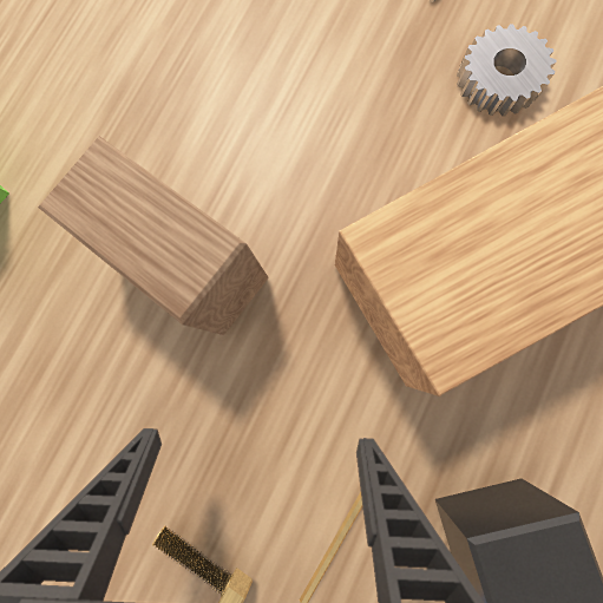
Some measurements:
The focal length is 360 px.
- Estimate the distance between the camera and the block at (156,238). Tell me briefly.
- Looks like 114 millimetres.
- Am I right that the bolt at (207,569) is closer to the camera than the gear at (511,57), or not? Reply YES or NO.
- YES
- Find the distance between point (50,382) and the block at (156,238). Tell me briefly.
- 100 millimetres or so.
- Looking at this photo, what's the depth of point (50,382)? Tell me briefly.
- 160 millimetres, roughly.
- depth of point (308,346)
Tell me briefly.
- Approximately 156 millimetres.
